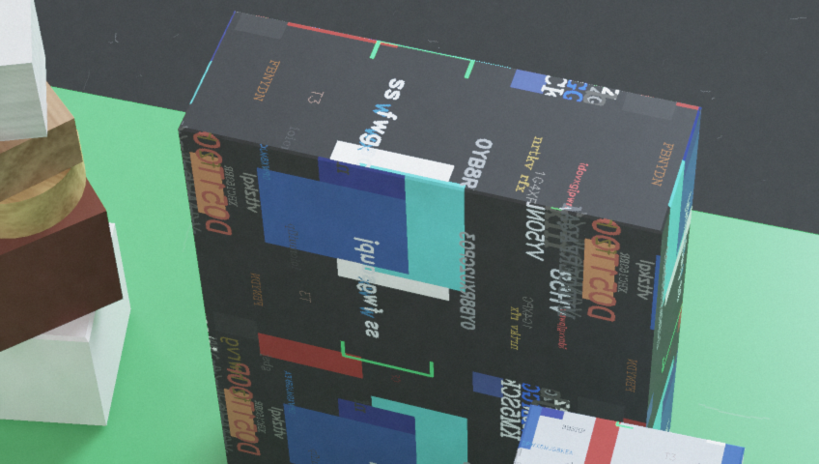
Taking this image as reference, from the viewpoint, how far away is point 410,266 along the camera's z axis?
0.856 m

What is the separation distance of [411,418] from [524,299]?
9.8 cm

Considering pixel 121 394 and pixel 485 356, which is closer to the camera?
pixel 485 356

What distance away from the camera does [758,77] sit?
6.468 feet

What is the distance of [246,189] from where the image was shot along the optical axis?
850 mm

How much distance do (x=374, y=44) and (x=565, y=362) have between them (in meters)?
0.129

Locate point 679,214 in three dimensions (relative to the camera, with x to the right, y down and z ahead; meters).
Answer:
(0.091, -0.006, 0.841)

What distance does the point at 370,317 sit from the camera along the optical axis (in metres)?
0.886

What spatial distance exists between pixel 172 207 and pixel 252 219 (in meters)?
0.242

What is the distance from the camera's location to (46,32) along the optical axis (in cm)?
202.3

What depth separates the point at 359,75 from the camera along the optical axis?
0.848 m

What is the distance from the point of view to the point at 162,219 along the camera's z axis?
3.591 ft

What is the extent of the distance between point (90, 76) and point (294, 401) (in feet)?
3.560

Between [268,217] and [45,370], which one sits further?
[45,370]

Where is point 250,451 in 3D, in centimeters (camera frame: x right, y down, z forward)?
(-6.2, 8.6, 98.0)

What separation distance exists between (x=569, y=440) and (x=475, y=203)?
0.086 metres

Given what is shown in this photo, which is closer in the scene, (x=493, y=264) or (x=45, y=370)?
(x=493, y=264)

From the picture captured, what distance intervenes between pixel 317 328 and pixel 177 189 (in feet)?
0.728

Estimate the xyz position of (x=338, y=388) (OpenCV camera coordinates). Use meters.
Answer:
(-0.026, 0.058, 0.927)

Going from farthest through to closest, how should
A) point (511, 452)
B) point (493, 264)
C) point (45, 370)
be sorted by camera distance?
point (45, 370) → point (511, 452) → point (493, 264)

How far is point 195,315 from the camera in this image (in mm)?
1061

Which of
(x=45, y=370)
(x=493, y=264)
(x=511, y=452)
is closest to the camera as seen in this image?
(x=493, y=264)

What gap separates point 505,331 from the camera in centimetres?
86.8
